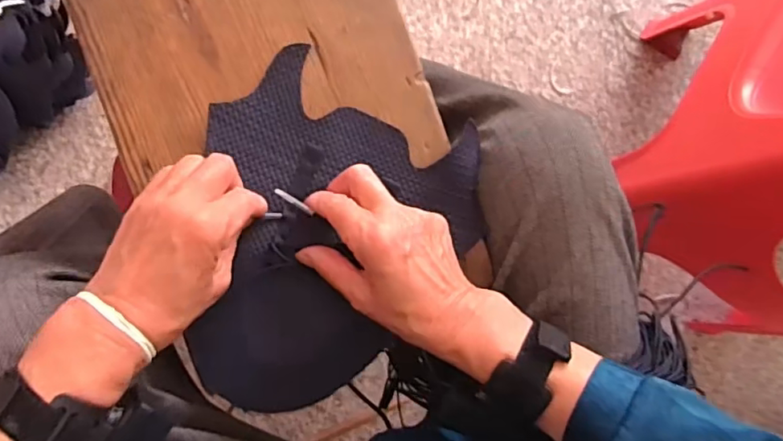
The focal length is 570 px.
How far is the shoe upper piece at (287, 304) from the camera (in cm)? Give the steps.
Edge pixels: (298, 42), (298, 409)
Physical span ≈ 26.7 cm
Span in the image = 409 - 42 = 367 px
Distance = focal length * physical span / span in the image = 570 * 26.7 / 367 = 41.5 cm
